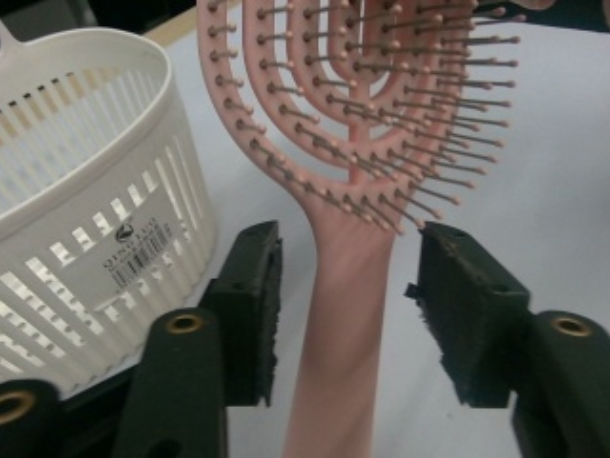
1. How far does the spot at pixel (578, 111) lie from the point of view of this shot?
The camera is 0.301 m from the spot at pixel (578, 111).
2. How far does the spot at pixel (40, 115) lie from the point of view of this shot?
The camera is 0.221 m from the spot at pixel (40, 115).
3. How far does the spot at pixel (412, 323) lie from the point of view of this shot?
The camera is 0.202 m from the spot at pixel (412, 323).
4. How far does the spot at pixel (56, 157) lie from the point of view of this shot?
The camera is 0.236 m from the spot at pixel (56, 157).
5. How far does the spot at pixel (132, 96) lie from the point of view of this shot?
The camera is 0.235 m from the spot at pixel (132, 96).
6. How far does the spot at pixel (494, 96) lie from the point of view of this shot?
The camera is 0.326 m from the spot at pixel (494, 96).
